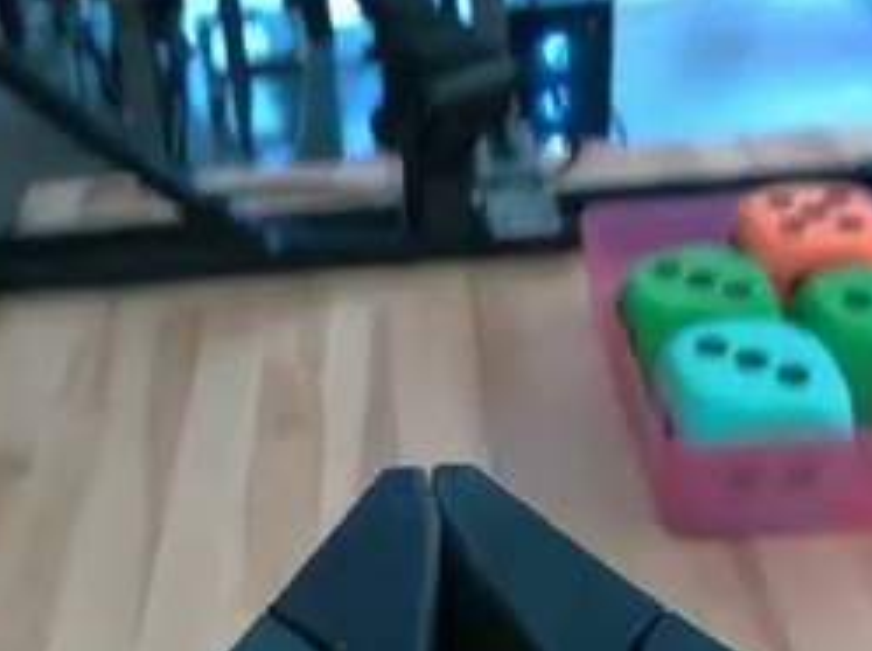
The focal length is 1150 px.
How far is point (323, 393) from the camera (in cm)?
71.8
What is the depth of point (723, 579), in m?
0.56
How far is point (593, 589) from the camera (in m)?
0.08
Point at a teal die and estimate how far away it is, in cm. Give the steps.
Pixel: (747, 372)
Edges: (659, 386), (837, 374)
Apparent span = sqrt((837 - 659)^2 + (386 - 374)^2) = 178 px
Real span ≈ 8.4 cm
Distance from the camera = focal length * real span / apparent span = 1150 * 8.4 / 178 = 54.3 cm
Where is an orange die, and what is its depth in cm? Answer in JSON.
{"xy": [810, 222], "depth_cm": 67.7}
